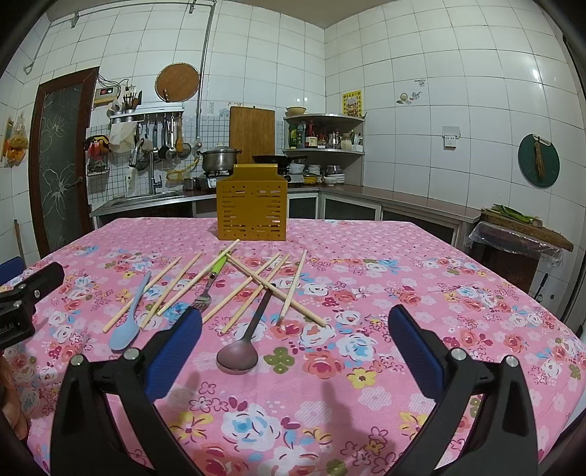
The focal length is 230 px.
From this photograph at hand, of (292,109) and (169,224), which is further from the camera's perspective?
(292,109)

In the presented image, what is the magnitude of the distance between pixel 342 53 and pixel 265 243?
2.428m

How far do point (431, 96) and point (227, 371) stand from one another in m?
1.951

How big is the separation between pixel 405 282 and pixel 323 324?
17.0 centimetres

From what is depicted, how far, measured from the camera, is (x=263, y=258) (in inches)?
15.58

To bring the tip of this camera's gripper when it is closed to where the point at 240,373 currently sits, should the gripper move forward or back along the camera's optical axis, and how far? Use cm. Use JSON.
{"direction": "forward", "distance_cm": 3.4}

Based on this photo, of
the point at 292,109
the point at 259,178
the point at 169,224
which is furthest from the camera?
the point at 292,109

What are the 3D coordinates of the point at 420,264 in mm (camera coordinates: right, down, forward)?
(242, 45, 382)

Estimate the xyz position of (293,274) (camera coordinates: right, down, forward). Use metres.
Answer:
(0.000, 0.052, 0.345)

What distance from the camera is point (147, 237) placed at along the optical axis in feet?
1.553

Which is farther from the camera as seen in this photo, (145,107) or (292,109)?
(292,109)

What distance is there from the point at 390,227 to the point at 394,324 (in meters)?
0.602

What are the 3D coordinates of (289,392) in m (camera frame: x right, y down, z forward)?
(-0.003, 0.119, 0.148)

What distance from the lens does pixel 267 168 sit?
51.6 cm

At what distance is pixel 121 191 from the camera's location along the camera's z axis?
1.315 meters

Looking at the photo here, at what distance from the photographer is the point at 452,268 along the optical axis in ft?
1.172

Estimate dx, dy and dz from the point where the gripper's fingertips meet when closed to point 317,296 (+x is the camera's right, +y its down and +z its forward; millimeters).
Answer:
(30, 36, 158)

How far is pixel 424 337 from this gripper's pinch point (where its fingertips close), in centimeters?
7.6

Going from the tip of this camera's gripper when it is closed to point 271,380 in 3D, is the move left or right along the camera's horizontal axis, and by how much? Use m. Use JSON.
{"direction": "left", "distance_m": 0.019}

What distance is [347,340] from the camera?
0.682 feet

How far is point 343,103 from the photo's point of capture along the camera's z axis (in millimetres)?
1941

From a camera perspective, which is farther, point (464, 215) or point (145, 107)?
point (145, 107)

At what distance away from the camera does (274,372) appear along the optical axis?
0.168 meters

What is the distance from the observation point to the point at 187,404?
123 millimetres

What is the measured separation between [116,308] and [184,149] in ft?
5.237

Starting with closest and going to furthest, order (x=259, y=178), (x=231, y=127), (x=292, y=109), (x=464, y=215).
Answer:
1. (x=259, y=178)
2. (x=464, y=215)
3. (x=231, y=127)
4. (x=292, y=109)

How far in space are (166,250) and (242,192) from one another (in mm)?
202
